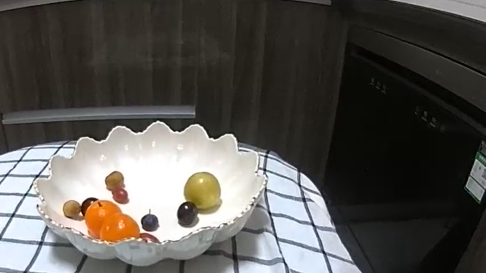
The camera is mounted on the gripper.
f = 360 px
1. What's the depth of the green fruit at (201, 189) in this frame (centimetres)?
44.9 centimetres
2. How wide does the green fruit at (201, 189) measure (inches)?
1.8 inches
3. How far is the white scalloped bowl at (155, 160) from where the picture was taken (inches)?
21.5 inches
